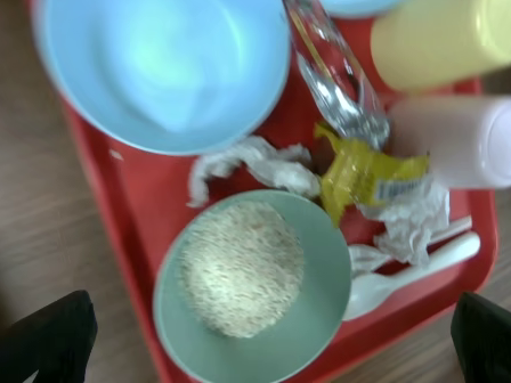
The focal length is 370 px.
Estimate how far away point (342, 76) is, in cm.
20.8
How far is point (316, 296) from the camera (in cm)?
25.3
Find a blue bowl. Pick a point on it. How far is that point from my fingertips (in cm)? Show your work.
Where the fingertips would meet: pixel (272, 310), depth ≈ 9.5 cm
Blue bowl: pixel (163, 42), depth ≈ 22.1 cm
Ahead = object depth - fingertip depth = 22.1 - 9.5 = 12.6 cm
Right of the fingertips ≈ -6.7 cm
Down from the fingertips ≈ -11.6 cm
Straight-line distance = √(ahead² + right² + down²) = √(12.6² + (-6.7)² + (-11.6)²) = 18.4 cm
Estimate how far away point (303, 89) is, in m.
0.259
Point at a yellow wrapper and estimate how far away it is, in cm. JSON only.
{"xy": [368, 177], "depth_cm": 23.9}
